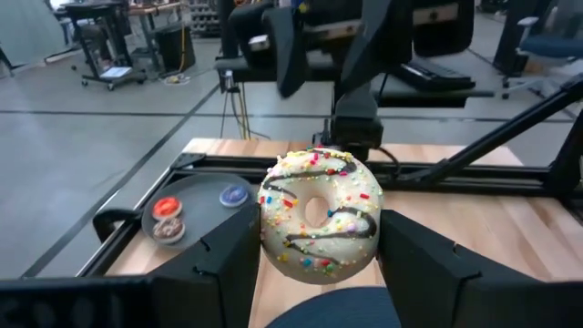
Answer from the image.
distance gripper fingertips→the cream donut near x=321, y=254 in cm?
2.0

